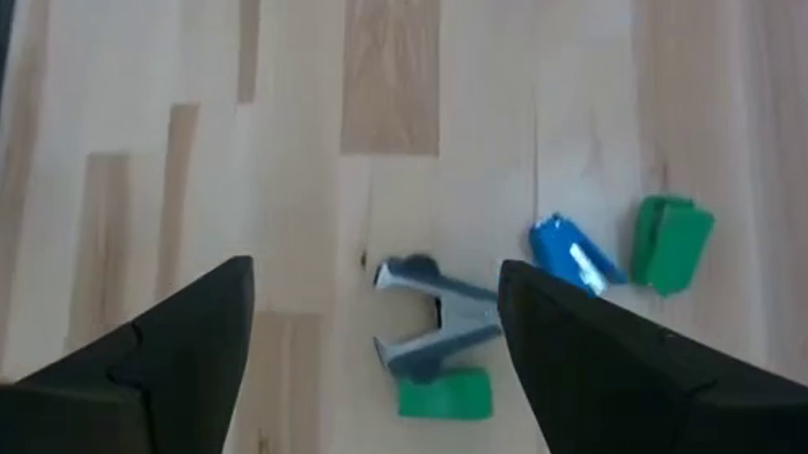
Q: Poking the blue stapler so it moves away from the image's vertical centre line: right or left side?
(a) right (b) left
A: b
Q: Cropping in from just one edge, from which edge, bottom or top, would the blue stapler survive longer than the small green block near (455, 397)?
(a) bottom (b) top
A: a
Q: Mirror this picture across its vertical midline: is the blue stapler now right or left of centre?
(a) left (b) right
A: a
